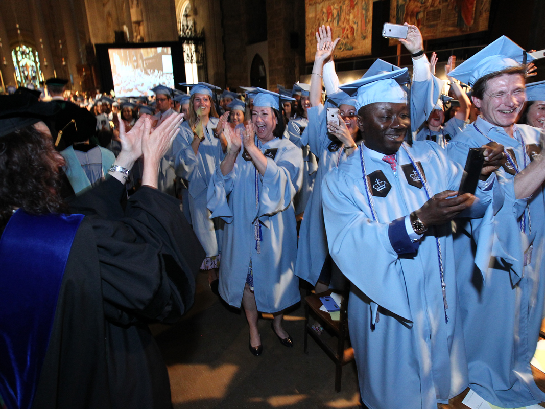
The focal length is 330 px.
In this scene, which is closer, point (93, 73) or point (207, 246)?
point (207, 246)

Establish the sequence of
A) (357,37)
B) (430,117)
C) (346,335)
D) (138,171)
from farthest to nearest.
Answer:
(357,37)
(138,171)
(430,117)
(346,335)

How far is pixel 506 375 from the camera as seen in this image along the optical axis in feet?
6.80

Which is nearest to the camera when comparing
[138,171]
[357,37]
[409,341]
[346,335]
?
[409,341]

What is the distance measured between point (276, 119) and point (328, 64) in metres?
0.74

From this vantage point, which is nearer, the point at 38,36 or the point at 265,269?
the point at 265,269

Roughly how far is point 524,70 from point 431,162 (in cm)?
92

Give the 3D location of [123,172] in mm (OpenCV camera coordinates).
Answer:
(-657, -144, 1476)

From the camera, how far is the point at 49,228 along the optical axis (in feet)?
3.63

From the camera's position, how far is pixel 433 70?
3.06 metres

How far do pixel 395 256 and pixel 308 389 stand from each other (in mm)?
1805

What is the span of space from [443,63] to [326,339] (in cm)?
1006

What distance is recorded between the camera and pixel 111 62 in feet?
54.7

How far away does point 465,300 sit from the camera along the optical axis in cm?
222

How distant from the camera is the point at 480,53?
216 cm

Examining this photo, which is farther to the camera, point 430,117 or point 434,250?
point 430,117

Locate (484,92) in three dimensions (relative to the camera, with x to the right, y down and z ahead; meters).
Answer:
(1.42, -0.74, 2.14)

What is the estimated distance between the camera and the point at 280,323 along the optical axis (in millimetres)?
3417

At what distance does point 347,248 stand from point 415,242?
0.33m

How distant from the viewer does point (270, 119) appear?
3254 millimetres

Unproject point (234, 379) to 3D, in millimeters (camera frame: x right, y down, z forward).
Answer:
(-337, 1550, 2921)

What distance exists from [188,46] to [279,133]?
21.4m

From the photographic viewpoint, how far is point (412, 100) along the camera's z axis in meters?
2.44
